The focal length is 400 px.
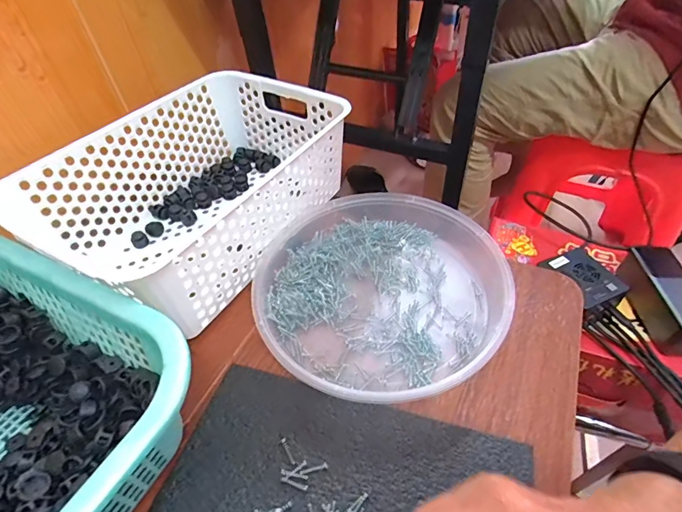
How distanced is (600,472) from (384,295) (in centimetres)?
54.5

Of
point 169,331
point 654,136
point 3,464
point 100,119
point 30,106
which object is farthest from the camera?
point 654,136

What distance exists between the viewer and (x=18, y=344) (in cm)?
33.5

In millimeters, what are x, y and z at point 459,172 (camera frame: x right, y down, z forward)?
(192, -134, 626)

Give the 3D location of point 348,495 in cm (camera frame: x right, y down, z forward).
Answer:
(0.6, 16.6, 27.6)

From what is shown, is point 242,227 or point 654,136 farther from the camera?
point 654,136

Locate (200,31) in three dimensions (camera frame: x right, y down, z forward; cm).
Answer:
(-21.2, -34.4, 62.9)

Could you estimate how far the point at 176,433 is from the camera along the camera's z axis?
0.309m

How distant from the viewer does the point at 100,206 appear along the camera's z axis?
17.80 inches

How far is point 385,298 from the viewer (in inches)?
15.37

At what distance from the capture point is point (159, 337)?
26.5cm

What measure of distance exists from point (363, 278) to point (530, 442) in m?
0.205

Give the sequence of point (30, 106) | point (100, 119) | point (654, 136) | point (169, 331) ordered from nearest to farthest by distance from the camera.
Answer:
point (169, 331), point (30, 106), point (100, 119), point (654, 136)

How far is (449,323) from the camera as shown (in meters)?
0.368

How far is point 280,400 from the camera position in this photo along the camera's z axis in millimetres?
327

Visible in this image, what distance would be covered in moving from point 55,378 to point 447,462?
311 mm

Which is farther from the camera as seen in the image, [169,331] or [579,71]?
[579,71]

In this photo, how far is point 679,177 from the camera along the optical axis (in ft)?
2.214

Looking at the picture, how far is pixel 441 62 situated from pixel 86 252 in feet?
3.830

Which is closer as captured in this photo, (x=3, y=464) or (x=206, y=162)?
(x=3, y=464)

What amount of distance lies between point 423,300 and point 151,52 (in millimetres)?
499

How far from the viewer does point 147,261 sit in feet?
1.477

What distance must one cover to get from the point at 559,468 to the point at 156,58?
26.20 inches
